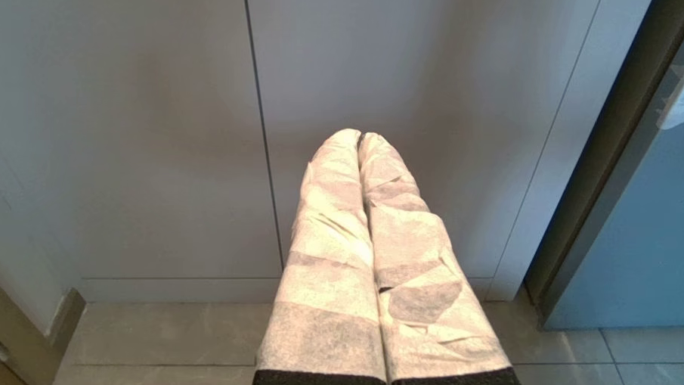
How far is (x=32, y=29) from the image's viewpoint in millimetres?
617

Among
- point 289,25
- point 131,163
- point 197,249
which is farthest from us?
point 197,249

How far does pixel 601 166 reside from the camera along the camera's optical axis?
2.769 feet

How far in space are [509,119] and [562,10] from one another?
17.9 cm

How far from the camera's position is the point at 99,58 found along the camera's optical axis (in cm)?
65.8

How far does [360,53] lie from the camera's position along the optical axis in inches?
26.79

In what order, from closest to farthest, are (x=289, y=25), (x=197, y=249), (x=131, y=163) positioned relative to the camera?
(x=289, y=25), (x=131, y=163), (x=197, y=249)

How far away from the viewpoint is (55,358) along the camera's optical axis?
3.266 ft

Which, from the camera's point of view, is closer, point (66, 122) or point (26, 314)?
point (66, 122)

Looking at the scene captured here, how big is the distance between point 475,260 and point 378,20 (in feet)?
1.960

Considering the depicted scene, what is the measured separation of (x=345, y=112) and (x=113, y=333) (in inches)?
29.17

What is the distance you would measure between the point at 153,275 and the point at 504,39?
82.2cm

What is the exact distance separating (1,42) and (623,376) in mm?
1264

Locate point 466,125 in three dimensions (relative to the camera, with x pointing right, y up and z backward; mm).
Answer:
(190, 107, -789)

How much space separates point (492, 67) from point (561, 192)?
1.053ft

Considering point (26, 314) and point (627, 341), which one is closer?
point (26, 314)

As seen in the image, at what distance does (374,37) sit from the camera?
664 mm

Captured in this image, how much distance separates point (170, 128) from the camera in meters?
0.758

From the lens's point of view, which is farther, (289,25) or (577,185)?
(577,185)

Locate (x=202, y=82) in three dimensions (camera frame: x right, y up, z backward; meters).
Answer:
(-0.204, 0.159, -0.699)

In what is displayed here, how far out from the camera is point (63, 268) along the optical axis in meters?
1.008

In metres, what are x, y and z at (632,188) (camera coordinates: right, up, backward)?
(0.442, 0.007, -0.794)

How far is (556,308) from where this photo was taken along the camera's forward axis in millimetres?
1056
